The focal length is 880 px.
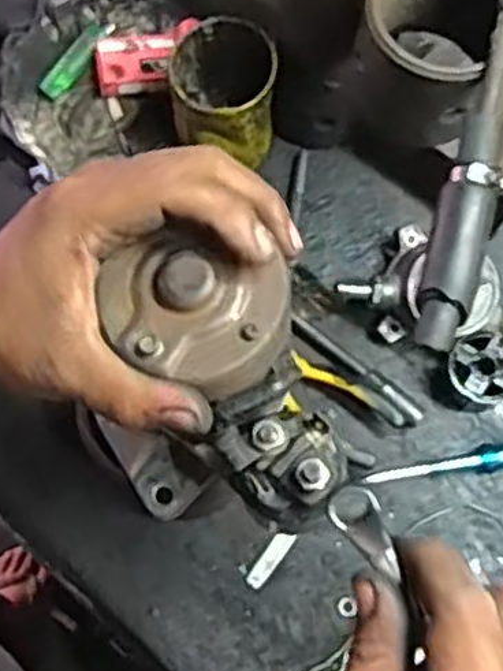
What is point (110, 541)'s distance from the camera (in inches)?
25.49

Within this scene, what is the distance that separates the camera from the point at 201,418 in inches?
13.24

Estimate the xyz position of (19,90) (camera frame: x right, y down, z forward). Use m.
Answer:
(-0.193, -0.203, 0.728)

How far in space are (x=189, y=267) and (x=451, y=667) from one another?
16.9 centimetres

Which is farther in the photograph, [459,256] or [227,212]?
[459,256]

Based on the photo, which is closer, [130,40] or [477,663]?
[477,663]

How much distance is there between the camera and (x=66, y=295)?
0.341 m

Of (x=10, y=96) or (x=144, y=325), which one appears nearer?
(x=144, y=325)

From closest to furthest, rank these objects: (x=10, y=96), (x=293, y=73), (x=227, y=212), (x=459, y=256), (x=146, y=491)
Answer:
1. (x=227, y=212)
2. (x=459, y=256)
3. (x=146, y=491)
4. (x=293, y=73)
5. (x=10, y=96)

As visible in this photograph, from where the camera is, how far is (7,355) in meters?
0.354

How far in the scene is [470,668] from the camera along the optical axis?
0.289 meters

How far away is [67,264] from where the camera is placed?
1.117 feet

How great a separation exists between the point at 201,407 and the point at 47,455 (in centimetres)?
34.8

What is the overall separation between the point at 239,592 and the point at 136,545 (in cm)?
8.3

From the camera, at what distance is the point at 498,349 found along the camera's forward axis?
0.645m

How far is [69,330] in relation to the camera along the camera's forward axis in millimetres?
341

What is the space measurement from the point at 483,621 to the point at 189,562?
0.369 meters

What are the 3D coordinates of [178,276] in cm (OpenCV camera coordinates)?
(-2.8, -2.3, 34.0)

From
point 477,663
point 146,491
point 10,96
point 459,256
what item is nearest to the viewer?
point 477,663

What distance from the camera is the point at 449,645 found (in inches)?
11.67

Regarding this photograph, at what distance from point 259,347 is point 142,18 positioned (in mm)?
490

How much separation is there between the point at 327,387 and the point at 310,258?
0.107 meters

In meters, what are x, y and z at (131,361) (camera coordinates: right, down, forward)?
(-0.046, 0.010, 0.339)
